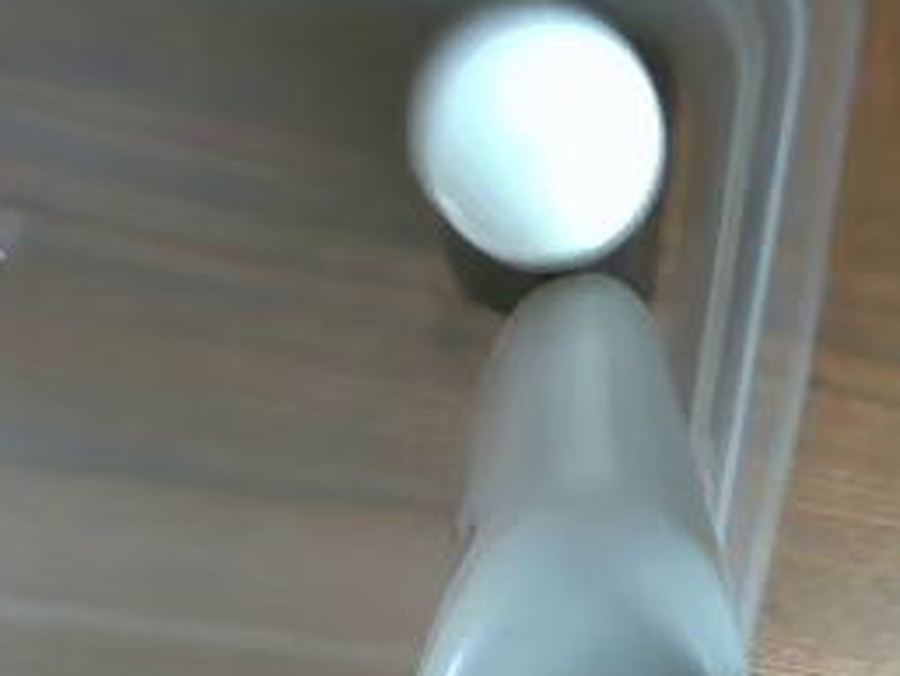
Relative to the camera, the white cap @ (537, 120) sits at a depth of 136 mm.
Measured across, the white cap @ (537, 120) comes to 31 mm.
